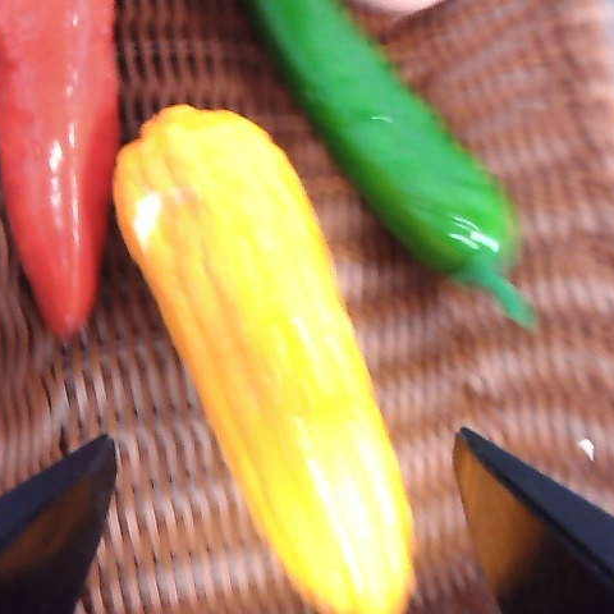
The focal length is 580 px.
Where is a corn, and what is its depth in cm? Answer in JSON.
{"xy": [266, 385], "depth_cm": 13.9}
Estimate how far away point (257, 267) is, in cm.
13.8
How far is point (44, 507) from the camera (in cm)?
9.2
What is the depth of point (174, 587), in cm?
17.2
